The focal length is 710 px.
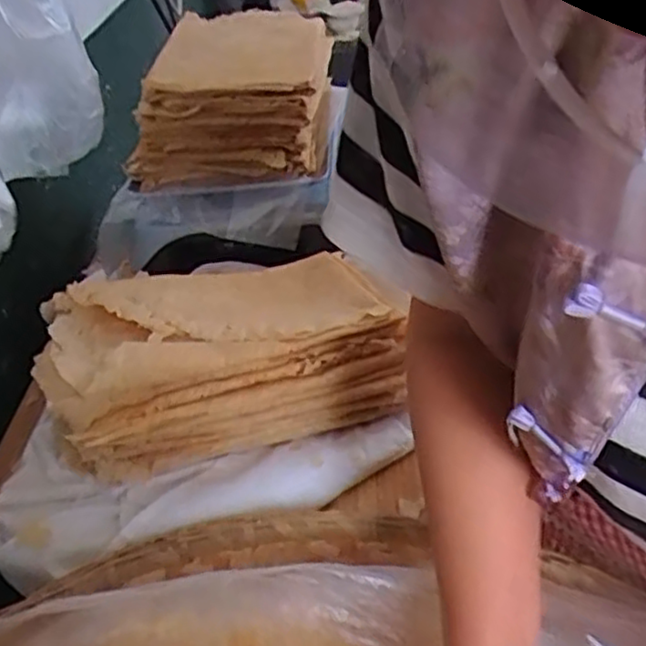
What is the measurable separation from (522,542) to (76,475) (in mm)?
364

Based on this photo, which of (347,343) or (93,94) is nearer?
(347,343)

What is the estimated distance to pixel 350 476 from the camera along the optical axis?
1.935ft

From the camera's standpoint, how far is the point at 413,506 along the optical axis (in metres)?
0.57

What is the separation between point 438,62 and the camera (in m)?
0.26

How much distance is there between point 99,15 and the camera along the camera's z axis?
121.5 centimetres

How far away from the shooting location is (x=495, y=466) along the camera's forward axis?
1.350 feet

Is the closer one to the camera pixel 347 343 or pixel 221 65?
pixel 347 343

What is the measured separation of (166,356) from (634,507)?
37.6 centimetres

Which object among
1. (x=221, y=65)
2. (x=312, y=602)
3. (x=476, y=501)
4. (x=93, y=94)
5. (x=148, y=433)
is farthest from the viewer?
(x=221, y=65)

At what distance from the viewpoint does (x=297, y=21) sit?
961 mm

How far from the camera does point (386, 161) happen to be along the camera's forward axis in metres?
0.35

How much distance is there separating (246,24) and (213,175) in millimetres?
280

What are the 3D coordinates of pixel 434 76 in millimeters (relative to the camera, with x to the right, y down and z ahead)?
(41, -92, 262)

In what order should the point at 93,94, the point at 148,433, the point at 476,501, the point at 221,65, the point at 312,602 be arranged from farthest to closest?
1. the point at 221,65
2. the point at 93,94
3. the point at 148,433
4. the point at 312,602
5. the point at 476,501

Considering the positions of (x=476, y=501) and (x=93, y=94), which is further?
(x=93, y=94)

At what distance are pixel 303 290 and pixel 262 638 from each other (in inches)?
13.01

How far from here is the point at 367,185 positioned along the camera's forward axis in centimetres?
38.6

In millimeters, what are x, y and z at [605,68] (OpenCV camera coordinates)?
(90, -81, 224)

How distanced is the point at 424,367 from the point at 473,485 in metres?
0.07

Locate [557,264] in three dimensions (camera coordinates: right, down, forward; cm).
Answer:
(8.7, -2.2, 26.3)

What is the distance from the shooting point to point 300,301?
684 mm

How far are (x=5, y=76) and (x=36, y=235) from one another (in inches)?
15.24
